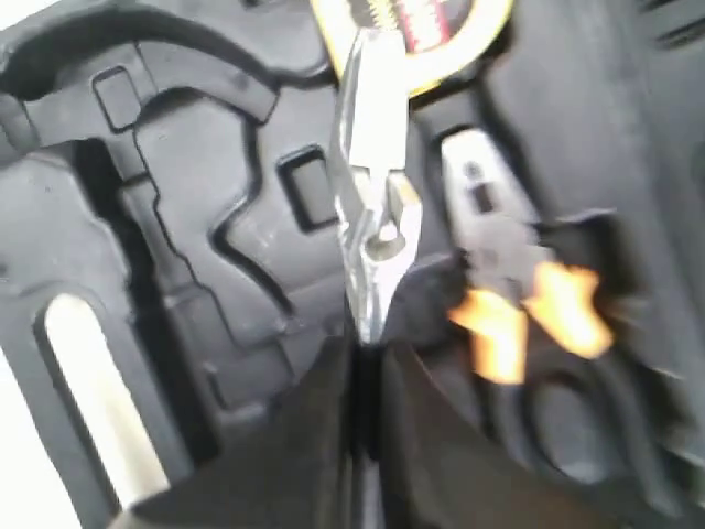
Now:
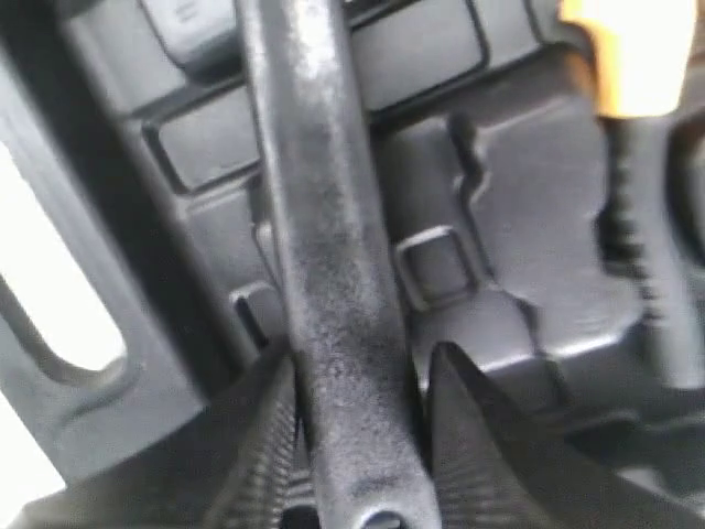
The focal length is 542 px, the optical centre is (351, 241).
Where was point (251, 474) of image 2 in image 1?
on the gripper
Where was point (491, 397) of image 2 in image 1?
on the gripper
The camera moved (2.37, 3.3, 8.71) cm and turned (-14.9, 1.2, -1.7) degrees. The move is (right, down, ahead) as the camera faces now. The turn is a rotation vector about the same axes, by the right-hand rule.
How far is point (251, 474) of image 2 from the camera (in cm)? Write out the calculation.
In image 1: it moves with the camera, so can't triangulate
Estimated depth ≈ 6.5 cm
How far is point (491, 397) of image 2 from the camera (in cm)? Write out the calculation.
In image 1: it moves with the camera, so can't triangulate
Estimated depth ≈ 8.5 cm
